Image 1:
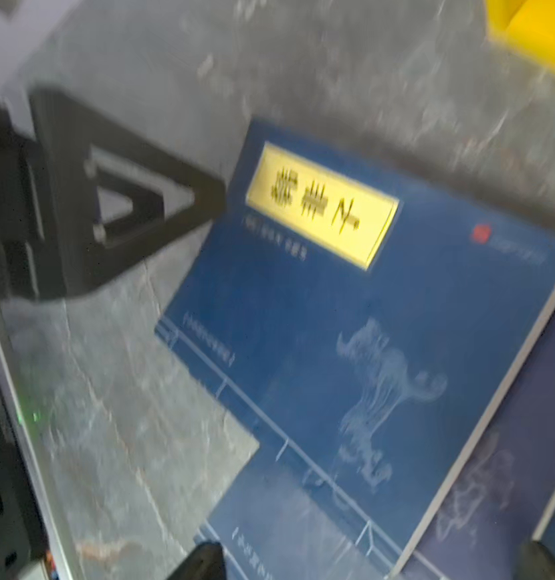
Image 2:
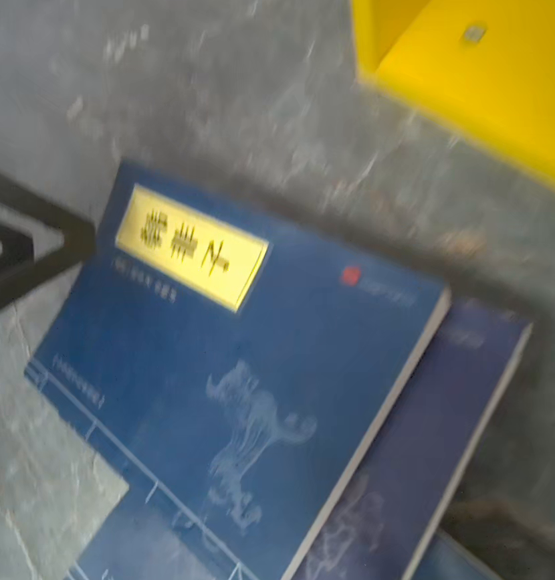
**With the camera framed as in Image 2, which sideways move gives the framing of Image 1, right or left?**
Left

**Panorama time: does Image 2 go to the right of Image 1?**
Yes

